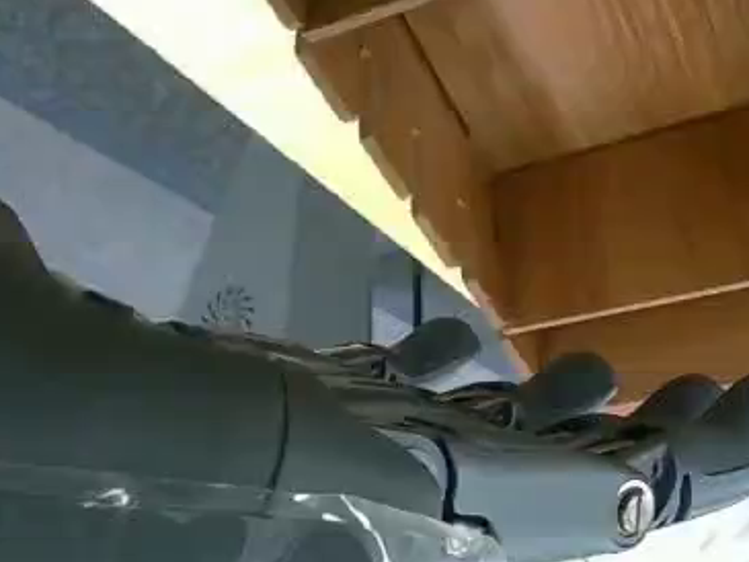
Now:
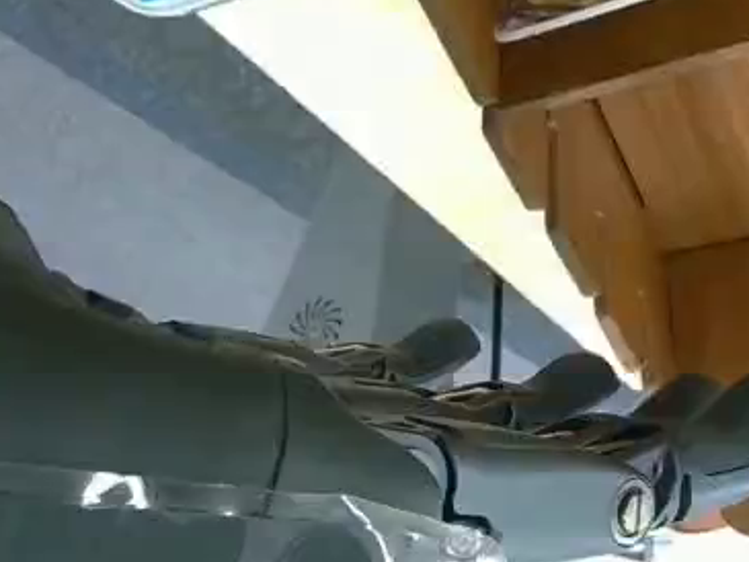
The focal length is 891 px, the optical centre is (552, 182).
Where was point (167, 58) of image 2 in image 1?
[62, 54]
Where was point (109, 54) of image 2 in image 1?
[2, 52]
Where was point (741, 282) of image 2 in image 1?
[554, 194]
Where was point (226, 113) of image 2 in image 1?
[129, 110]
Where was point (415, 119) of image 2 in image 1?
[279, 76]
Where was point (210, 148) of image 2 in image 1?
[114, 147]
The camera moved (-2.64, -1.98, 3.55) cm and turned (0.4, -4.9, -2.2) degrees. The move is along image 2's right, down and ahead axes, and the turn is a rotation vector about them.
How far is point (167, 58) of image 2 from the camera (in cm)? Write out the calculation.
Same point in image 1: (62, 54)
Lens distortion: small
Corrected for the turn = (62, 54) rotated by (-0.4, 4.9, 2.2) degrees = (162, 49)
Disparity in y = 49 - 58 = -9 px, too small to triangulate
Estimated depth: about 166.3 cm
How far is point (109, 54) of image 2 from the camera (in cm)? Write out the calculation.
Same point in image 1: (2, 52)
Lens distortion: small
Corrected for the turn = (2, 52) rotated by (-0.4, 4.9, 2.2) degrees = (108, 46)
Disparity in y = 46 - 54 = -8 px, too small to triangulate
Estimated depth: about 164.6 cm
